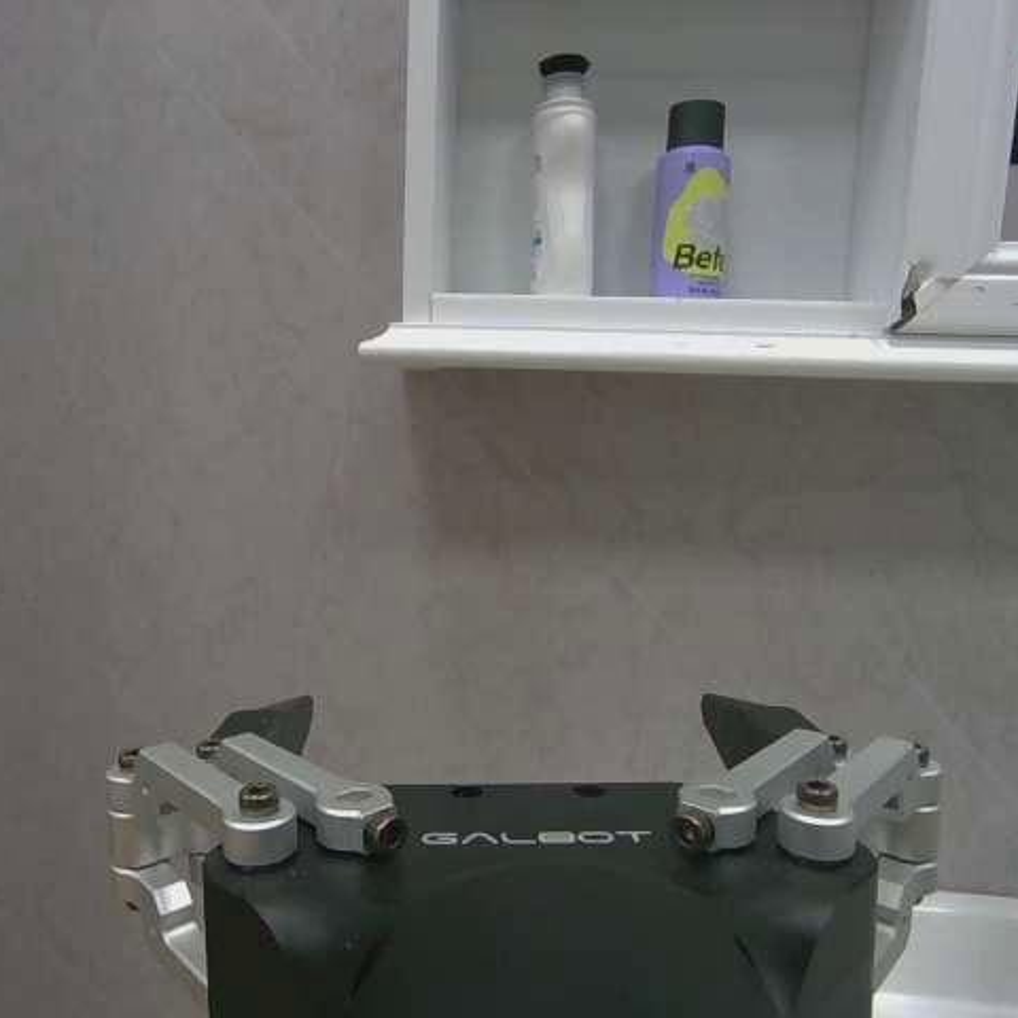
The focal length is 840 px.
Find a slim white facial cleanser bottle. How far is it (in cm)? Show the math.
Pixel: (563, 117)
Edge pixels: (535, 173), (592, 173)
Size in the image = 592 − 535 = 57 px
Real size ≈ 3.5 cm
Depth = focal length × real size / size in the image = 840 × 3.5 / 57 = 51.6 cm
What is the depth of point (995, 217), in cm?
43.4
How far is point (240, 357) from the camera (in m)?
0.611
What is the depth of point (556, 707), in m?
0.615
